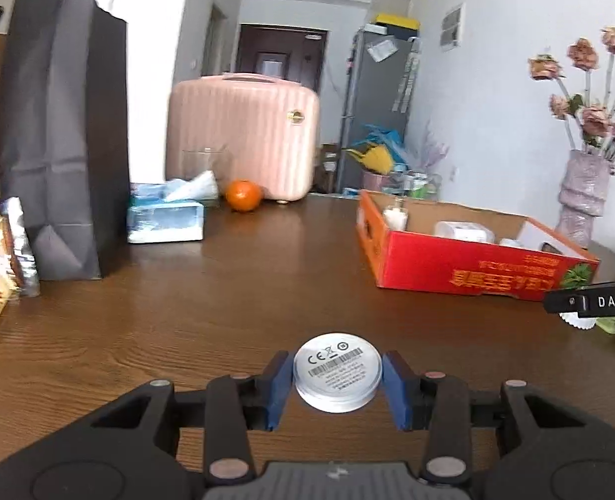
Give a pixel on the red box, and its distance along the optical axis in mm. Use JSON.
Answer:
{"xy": [470, 259], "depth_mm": 399}

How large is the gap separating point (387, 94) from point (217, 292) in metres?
3.11

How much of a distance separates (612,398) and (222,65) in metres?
4.68

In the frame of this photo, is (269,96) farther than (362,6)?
No

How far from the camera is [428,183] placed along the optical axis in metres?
2.22

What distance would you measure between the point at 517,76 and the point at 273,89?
4.448 feet

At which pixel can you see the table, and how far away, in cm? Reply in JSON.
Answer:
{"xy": [222, 295], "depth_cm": 36.5}

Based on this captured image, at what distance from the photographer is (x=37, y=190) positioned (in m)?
0.32

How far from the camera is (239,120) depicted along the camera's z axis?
2.167 ft

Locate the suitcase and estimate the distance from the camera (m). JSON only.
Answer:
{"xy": [242, 135], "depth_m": 0.672}

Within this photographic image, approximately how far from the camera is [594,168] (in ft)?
2.21

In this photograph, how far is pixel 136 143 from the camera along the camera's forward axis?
2655 mm

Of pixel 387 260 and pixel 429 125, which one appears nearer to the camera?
pixel 387 260

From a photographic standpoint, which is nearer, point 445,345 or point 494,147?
point 445,345

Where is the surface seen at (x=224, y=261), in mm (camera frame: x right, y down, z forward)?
(-100, 14, 443)

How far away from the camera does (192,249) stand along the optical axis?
0.47 metres

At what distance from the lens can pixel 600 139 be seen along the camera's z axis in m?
0.65

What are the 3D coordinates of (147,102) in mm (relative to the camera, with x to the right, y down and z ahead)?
(-1258, -1149, 2549)

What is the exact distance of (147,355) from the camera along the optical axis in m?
0.26

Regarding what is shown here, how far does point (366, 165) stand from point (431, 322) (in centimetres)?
272.0
